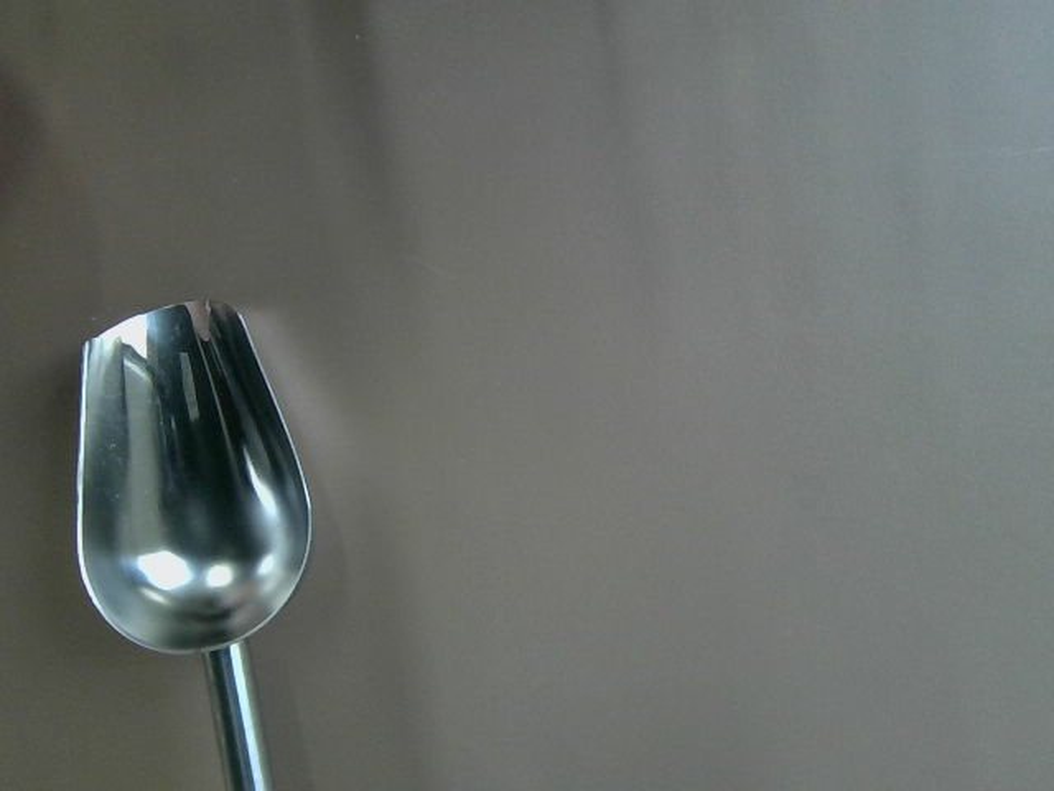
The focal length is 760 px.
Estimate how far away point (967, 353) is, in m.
0.351
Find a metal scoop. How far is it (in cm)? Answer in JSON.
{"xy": [190, 495], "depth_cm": 32.4}
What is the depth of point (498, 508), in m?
0.353
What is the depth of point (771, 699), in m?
0.362
